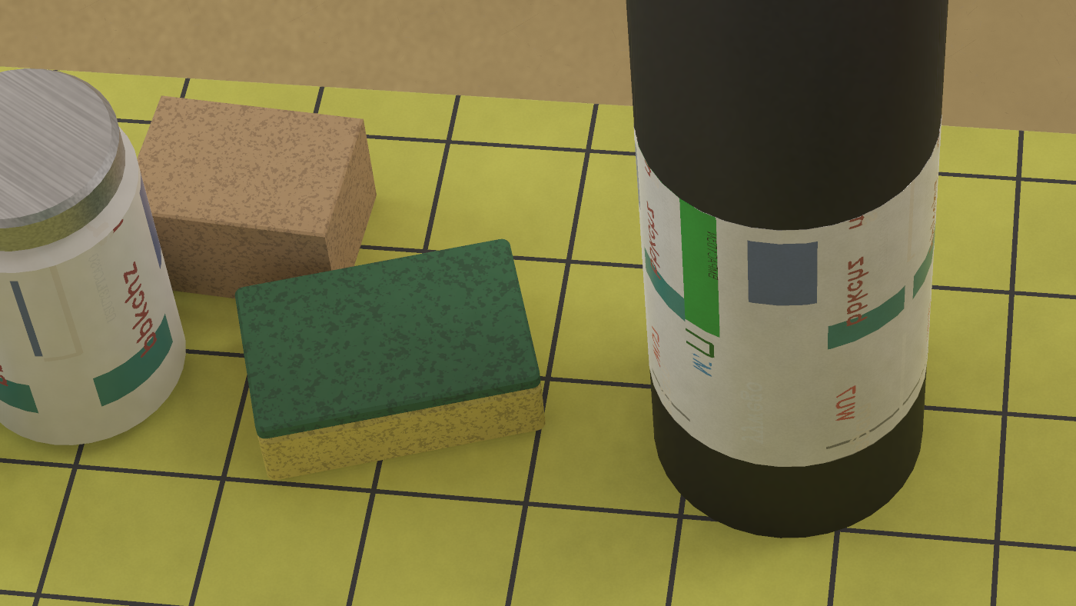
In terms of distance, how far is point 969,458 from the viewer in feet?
3.131

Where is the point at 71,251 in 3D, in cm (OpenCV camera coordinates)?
(-14.3, -1.6, 90.5)

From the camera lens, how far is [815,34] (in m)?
0.757

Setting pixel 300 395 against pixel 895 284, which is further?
pixel 300 395

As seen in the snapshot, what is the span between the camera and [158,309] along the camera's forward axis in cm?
95.8

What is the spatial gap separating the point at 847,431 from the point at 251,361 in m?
0.198

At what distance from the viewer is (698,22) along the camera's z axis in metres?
0.764

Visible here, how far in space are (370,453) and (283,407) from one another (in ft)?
0.114

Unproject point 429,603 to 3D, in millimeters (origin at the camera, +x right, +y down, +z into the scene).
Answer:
(-34, 95, 935)

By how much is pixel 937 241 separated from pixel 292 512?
0.240 meters

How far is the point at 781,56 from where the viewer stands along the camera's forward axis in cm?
76.3

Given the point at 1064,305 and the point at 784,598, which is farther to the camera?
the point at 1064,305

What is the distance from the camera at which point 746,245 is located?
0.827 metres

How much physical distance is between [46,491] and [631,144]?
24.0cm

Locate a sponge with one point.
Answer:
(389, 359)

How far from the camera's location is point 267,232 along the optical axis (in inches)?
38.63

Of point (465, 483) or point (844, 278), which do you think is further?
point (465, 483)

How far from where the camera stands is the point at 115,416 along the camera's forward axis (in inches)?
38.15
